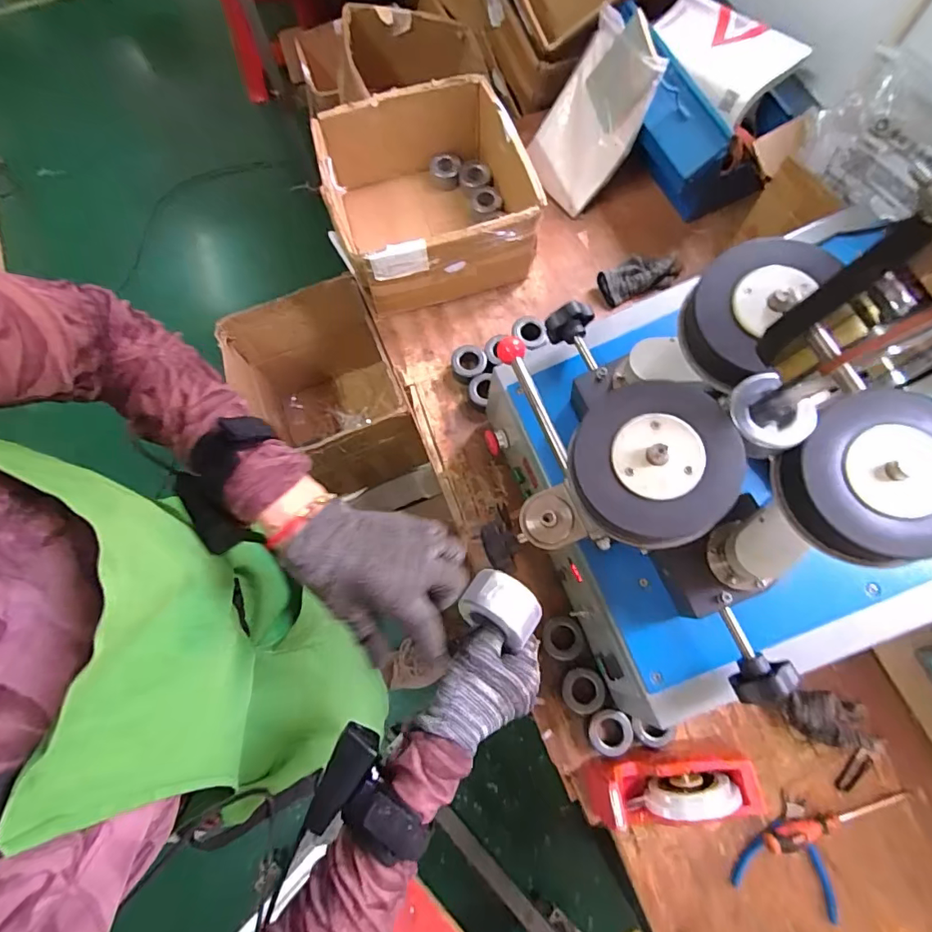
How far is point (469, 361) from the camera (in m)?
0.863
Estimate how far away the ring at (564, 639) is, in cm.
72.7
